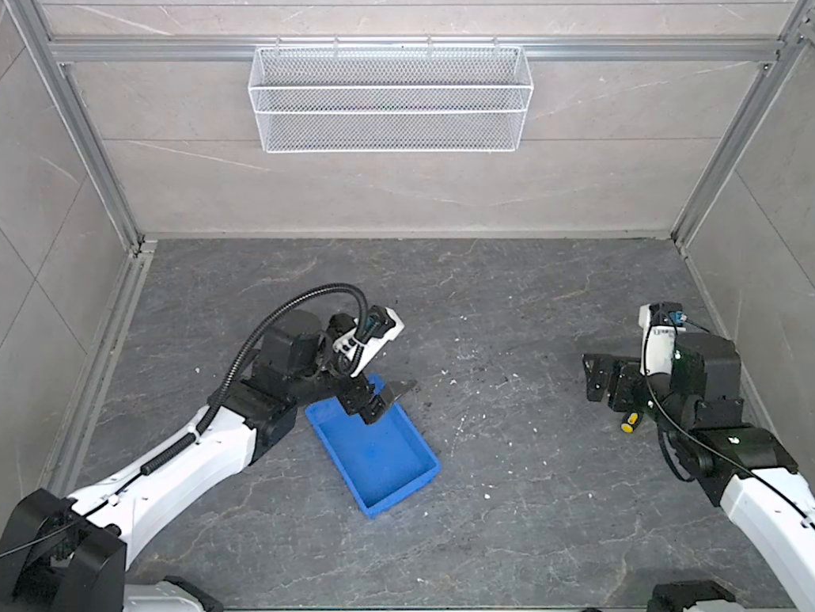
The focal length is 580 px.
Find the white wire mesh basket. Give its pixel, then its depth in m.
(296, 108), 0.959 m
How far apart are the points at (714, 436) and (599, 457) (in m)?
0.377
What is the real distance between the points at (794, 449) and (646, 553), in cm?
34.8
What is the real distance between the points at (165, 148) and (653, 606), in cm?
106.1
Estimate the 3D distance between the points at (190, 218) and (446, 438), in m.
0.714
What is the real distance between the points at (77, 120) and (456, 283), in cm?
75.6
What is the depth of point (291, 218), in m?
1.251
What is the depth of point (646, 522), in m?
0.860
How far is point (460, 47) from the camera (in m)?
0.912
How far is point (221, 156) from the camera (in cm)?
111.9
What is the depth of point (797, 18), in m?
0.900
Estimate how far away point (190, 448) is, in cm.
53.5
